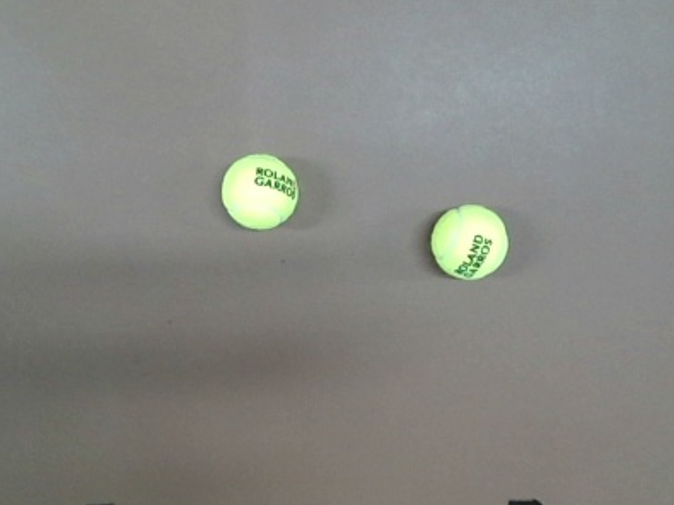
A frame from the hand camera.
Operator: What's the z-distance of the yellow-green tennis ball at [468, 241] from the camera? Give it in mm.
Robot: approx. 579 mm
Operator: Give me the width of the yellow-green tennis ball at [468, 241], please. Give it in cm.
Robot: approx. 6.8 cm
